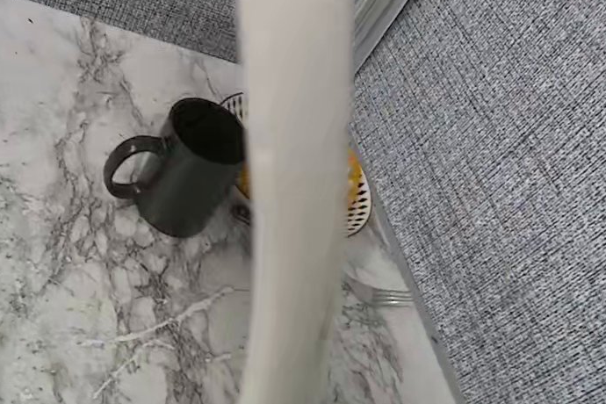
How much length does the black mug have? (Unit: cm) Answer: 12.0
I'd like to know the width of the black mug. (Unit: cm) Answer: 8.5
I want to know how far the black mug is from the camera. (Unit: cm) Answer: 51.9
